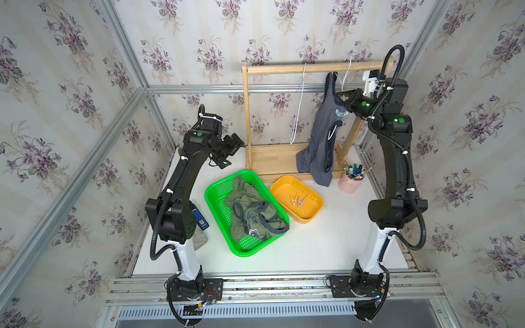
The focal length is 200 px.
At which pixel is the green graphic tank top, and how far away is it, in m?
(251, 216), 0.835 m
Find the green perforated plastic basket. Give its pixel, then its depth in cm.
(216, 195), 98.1 cm
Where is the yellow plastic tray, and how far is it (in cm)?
(297, 200), 97.9 cm
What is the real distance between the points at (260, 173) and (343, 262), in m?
0.570
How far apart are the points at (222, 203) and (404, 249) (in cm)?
83.3
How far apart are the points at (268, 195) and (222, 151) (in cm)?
31.8
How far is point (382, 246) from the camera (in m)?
0.593
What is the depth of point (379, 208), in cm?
54.0
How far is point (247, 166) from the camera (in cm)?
108.5
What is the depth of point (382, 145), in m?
0.565
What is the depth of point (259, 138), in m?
1.241
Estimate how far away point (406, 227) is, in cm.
93.2
